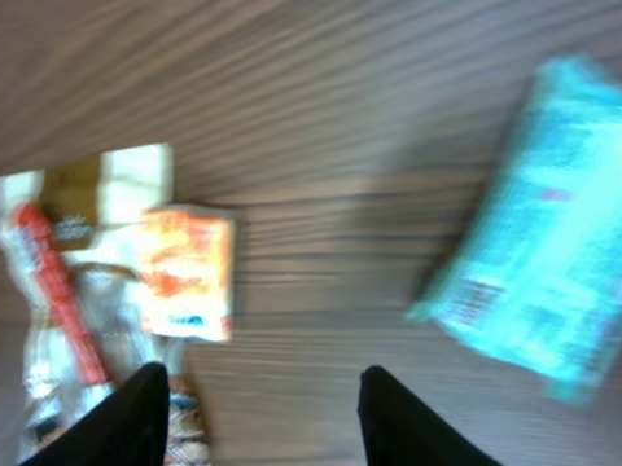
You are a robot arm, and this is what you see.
Question: Which side of the small orange packet at pixel 187,275 do I nudge, left or right, so it ends up farther from the middle of the image?
Answer: right

Question: Is the pixel column number of the beige pouch higher than that of the image's centre column?
Answer: no

Question: Is it correct to say that the teal packet at pixel 564,259 sits farther from the camera than the beige pouch?
Answer: no

Question: To move the teal packet at pixel 564,259 onto the spot of the beige pouch by the shortest path, which way does it go in the image, right or left?
Answer: left

Question: Coming at the teal packet at pixel 564,259 from the side opposite the small orange packet at pixel 187,275: is that the right or left in the camera image?
Answer: right

Question: If the beige pouch and the teal packet at pixel 564,259 were towed in a line straight toward the camera, would the teal packet at pixel 564,259 be in front?
Answer: yes

